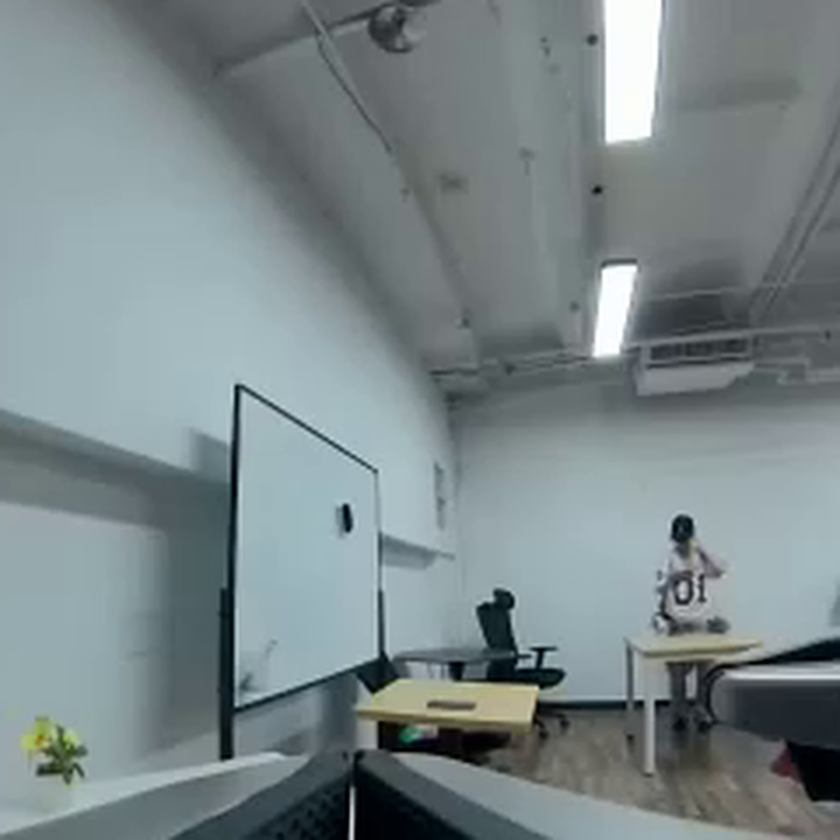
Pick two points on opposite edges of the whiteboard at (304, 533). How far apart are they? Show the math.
True span ≈ 95.4 cm
Endpoints: (304, 425), (304, 687)
Apparent span = 687 - 425 = 262 px
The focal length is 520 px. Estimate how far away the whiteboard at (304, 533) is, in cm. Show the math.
Distance from the camera = focal length × true span / apparent span = 520 × 95.4 / 262 = 189.3 cm
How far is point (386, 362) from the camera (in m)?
3.808
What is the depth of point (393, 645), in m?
3.523
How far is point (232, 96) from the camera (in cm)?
208.2
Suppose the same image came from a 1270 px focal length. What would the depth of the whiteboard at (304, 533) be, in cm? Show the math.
Distance from the camera = focal length × true span / apparent span = 1270 × 95.4 / 262 = 462.4 cm
